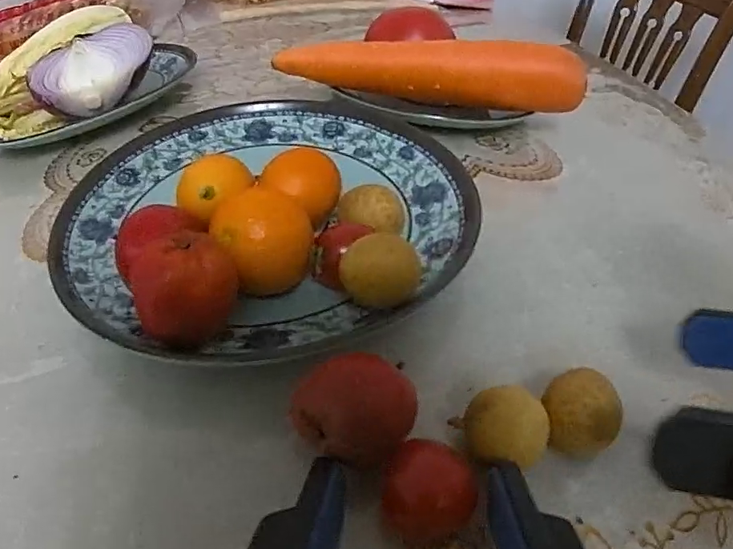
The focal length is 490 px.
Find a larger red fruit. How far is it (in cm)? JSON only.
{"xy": [353, 408], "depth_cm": 11.6}
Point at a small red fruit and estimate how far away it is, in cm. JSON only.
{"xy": [429, 499], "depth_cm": 10.9}
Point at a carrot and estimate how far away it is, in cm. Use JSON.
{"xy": [440, 72], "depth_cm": 24.1}
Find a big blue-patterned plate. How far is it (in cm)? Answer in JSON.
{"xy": [264, 138], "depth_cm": 23.0}
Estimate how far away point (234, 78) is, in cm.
31.0
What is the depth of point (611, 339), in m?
0.18
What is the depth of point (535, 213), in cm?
22.8
